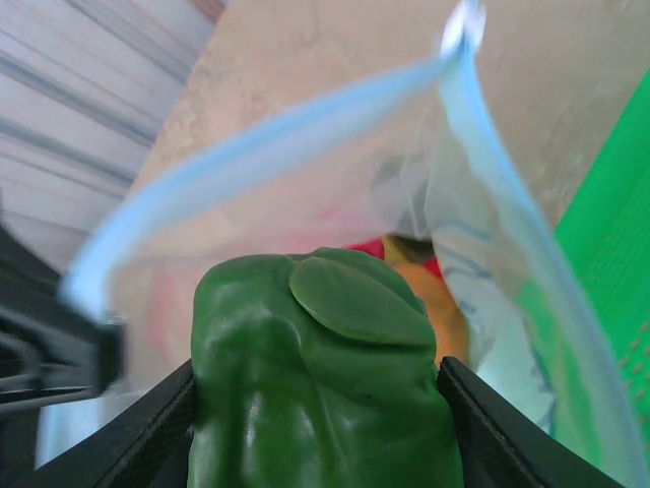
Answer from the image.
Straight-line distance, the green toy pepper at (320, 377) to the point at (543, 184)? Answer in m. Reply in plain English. 0.263 meters or so.
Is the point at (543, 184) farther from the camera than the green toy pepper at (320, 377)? yes
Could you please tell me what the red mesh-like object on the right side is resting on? The object with small holes on the right side is actually green, not red.
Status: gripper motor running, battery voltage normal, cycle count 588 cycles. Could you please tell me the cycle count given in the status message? The cycle count is 588 cycles.
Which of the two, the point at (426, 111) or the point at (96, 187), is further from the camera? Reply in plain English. The point at (96, 187) sits farther back.
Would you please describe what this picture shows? A gripper holds a shiny green pepper-shaped object over an open translucent bag with a light blue edge, which has red and orange items inside, with a bright green perforated object to the right.
